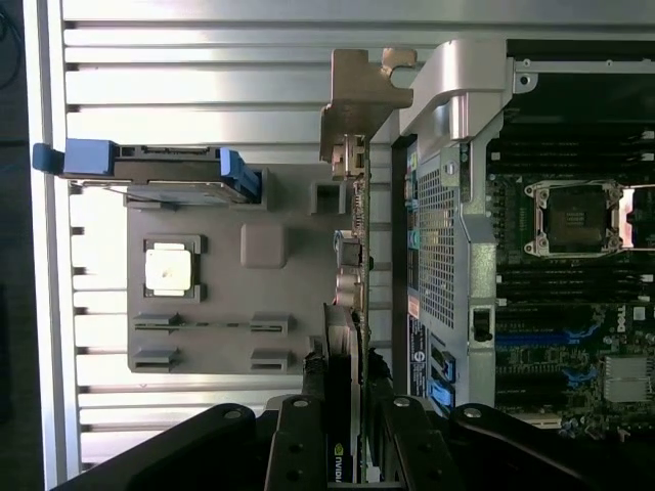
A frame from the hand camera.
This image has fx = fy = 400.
<question>Camera-to-spot at (285,450) range?
Options: 27mm | 57mm | 83mm | 39mm</question>
<answer>83mm</answer>
<question>Between the spot at (557,146) and the spot at (15,441), which is nearer the lens?
Options: the spot at (15,441) | the spot at (557,146)</question>
<answer>the spot at (557,146)</answer>
<question>Which of the spot at (329,354) and the spot at (651,133) is the camera farther from?
Options: the spot at (329,354) | the spot at (651,133)</question>
<answer>the spot at (651,133)</answer>
<question>For this image, determine the depth of the spot at (533,218).
Options: 388mm | 90mm | 186mm</question>
<answer>388mm</answer>
